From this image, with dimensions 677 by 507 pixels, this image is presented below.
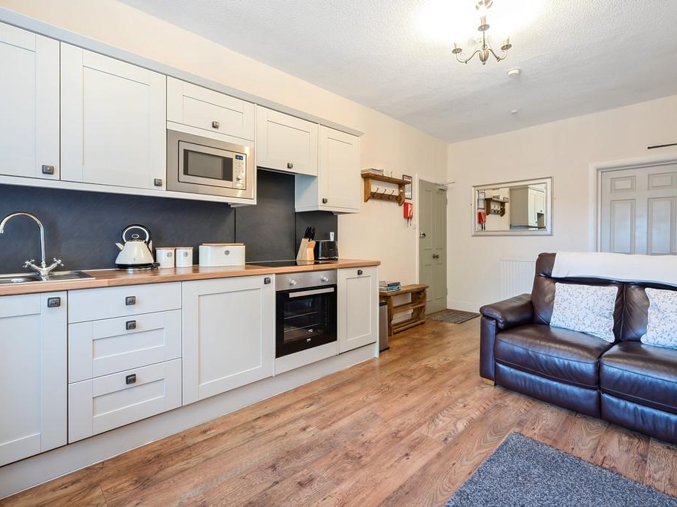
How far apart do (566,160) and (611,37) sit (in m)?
2.03

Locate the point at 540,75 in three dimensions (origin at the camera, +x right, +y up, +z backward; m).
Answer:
(1.94, 1.71, -3.26)

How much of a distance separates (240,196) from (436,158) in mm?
3707

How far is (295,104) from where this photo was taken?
3362mm

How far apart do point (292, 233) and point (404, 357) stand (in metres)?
1.61

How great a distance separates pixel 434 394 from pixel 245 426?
4.38 ft

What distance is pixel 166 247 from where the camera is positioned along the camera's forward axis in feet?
8.01

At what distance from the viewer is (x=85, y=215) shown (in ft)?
7.03

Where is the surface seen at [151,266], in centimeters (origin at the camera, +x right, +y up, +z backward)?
(-124, -8, -228)

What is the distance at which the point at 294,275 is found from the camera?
2545 millimetres

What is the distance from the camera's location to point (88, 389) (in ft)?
5.55

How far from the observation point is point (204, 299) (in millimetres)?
2087

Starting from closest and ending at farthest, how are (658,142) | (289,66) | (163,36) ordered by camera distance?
(163,36) < (289,66) < (658,142)

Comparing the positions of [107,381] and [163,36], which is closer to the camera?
[107,381]

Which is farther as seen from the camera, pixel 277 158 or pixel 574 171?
pixel 574 171

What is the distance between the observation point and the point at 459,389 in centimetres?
259

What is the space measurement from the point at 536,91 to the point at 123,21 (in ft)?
12.4

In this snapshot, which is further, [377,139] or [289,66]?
[377,139]

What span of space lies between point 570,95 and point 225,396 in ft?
14.6

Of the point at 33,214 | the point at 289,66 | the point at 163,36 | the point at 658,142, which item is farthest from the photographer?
the point at 658,142

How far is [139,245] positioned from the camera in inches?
87.1

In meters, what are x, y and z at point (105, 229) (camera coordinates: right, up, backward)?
(-1.50, 0.15, -2.22)

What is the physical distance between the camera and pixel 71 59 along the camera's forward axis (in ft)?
5.97
